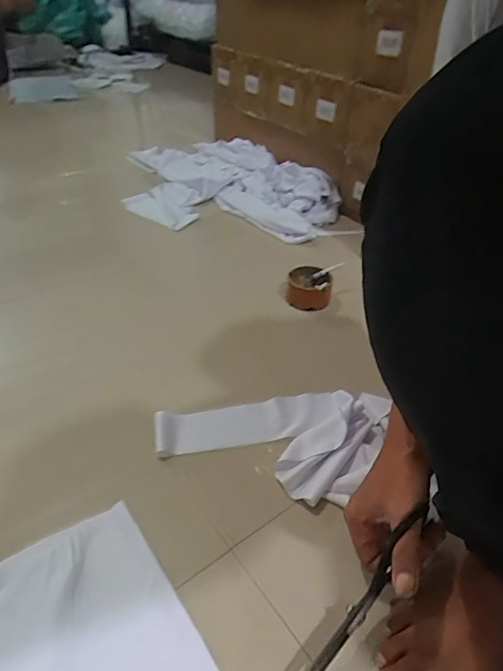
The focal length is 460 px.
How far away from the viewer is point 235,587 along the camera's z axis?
46.7 cm

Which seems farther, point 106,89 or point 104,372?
point 106,89

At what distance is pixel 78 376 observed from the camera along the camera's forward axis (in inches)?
47.23

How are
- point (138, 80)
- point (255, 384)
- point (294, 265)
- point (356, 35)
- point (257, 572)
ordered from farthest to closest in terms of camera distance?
point (138, 80) → point (294, 265) → point (356, 35) → point (255, 384) → point (257, 572)

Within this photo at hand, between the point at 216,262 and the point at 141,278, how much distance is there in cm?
19.6

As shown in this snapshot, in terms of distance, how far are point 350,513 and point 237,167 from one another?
1053mm

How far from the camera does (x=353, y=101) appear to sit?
102.2 centimetres

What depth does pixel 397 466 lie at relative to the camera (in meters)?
0.44

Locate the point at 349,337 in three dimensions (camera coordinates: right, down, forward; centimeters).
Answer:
(18.0, 0.4, 85.2)

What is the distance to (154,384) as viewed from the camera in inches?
51.88

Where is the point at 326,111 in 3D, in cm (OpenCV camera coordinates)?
(17.5, -52.2, 107.9)

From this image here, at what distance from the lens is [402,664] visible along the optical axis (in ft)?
1.33

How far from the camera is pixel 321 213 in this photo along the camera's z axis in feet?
3.71

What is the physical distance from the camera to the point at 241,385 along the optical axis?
808 millimetres

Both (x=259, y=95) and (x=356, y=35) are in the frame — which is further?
(x=259, y=95)

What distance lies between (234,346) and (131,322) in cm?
49.0

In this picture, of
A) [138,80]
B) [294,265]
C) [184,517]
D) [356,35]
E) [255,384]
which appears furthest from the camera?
[138,80]

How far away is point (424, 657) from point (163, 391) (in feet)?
3.35

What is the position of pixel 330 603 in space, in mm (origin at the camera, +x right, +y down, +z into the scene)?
(78, 265, 458)

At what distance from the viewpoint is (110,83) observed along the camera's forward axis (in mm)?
2210

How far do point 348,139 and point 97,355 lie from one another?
2.673 feet

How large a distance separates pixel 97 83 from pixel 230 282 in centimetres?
165.0

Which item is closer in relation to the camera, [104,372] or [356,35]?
[356,35]
